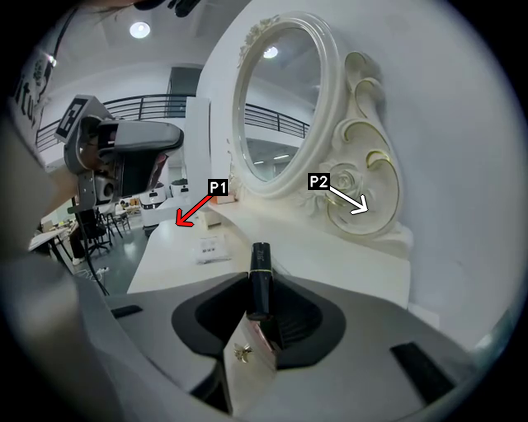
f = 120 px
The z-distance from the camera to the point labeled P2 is 0.159 m.
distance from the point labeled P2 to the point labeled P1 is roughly 0.708 m
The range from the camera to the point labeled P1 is 0.553 m.
